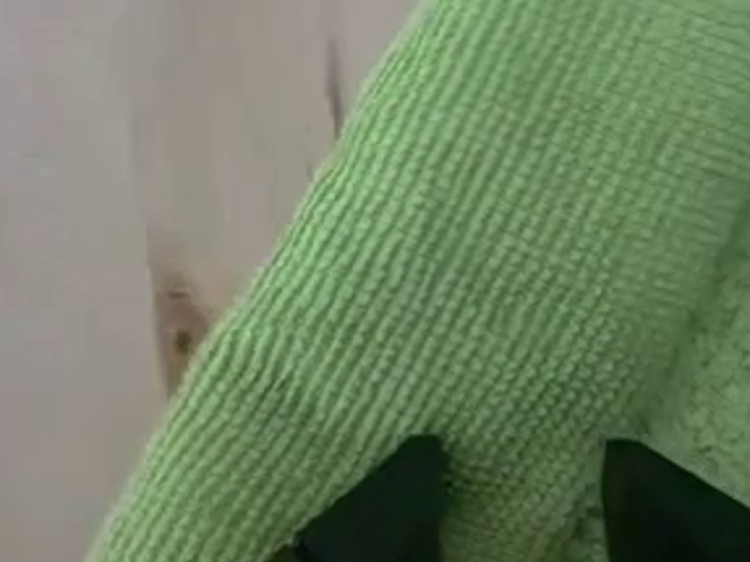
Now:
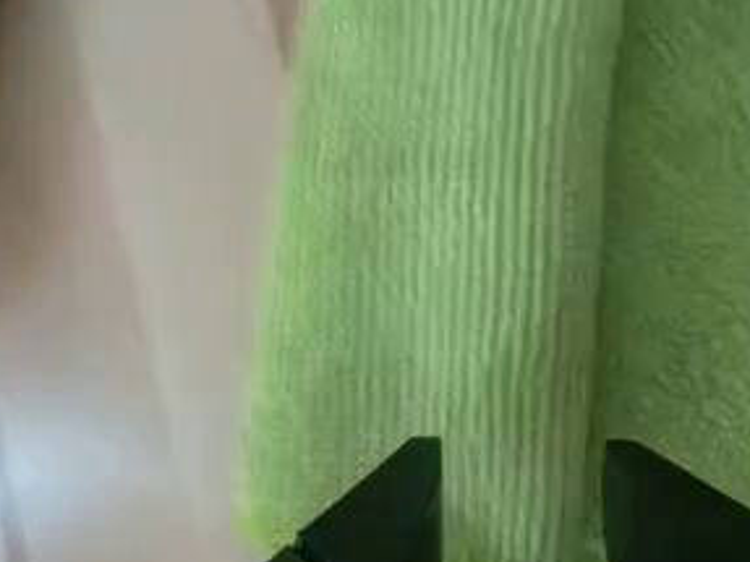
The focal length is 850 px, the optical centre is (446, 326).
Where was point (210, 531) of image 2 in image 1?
out of view
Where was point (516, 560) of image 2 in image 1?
out of view
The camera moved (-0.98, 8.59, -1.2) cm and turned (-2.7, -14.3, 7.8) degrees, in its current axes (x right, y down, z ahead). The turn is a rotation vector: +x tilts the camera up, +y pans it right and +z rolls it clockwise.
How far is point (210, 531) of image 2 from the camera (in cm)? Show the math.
In image 1: out of view, so can't triangulate
Depth by eye ≈ 15.9 cm
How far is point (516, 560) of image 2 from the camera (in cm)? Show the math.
In image 1: out of view, so can't triangulate
Depth by eye ≈ 11.6 cm
